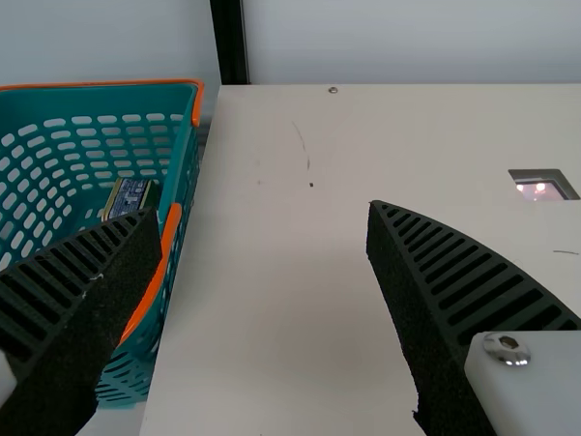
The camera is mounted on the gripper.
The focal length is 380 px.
> How much farther into the scene does the point at column 432, row 138 lie than the point at column 219, row 375?
Options: 0.140 m | 0.198 m
0.198 m
> From this vantage point, how far off is the point at column 350, row 387?
Options: 0.284 m | 0.133 m | 0.608 m
0.284 m
> Is the point at column 183, row 330 more remote from the camera than the point at column 59, row 296?
Options: No | Yes
Yes
> Give me the depth of the point at column 35, row 225.
Options: 0.488 m | 0.929 m | 0.256 m | 0.135 m
0.488 m
> camera to the point at column 173, row 82 distance pls
Options: 0.872 m | 1.606 m | 0.257 m | 0.474 m
0.474 m
> What is the true 3D distance from the point at column 173, row 82 to the point at column 183, row 330?
Options: 0.315 m | 0.208 m
0.315 m
